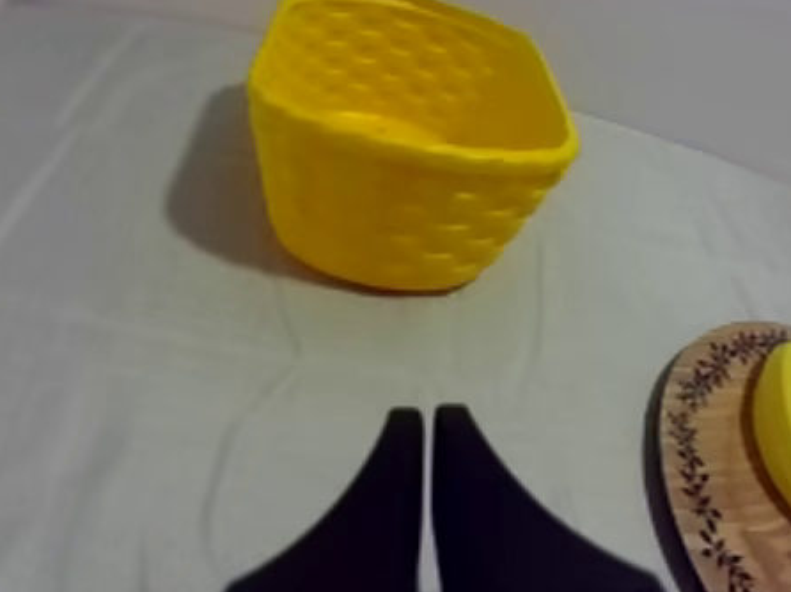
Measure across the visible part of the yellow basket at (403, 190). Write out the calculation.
Real size: about 17.4 cm
Edge pixels: (248, 89), (542, 194)
Size in the image = sqrt((542 - 248)^2 + (194 - 89)^2) = 312 px
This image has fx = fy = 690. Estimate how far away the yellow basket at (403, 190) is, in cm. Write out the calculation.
Distance from the camera = focal length * real size / size in the image = 690 * 17.4 / 312 = 38.5 cm
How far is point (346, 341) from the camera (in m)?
0.394
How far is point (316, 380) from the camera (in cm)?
36.6
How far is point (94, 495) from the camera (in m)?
0.279
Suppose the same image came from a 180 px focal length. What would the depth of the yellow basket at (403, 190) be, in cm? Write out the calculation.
Distance from the camera = focal length * real size / size in the image = 180 * 17.4 / 312 = 10.0 cm
